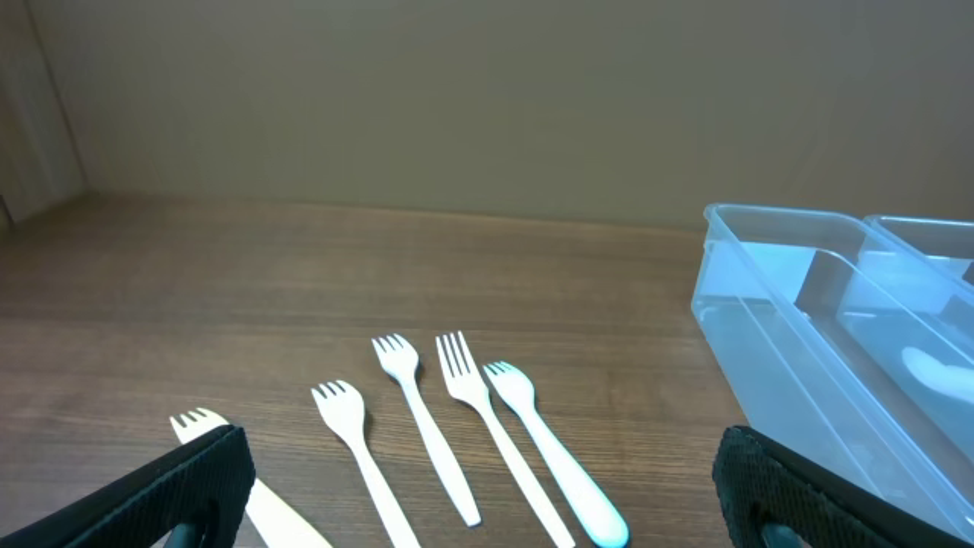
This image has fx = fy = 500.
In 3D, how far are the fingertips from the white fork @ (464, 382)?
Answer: 262 mm.
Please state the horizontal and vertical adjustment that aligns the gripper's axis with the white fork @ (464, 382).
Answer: Left by 16 mm, down by 152 mm.
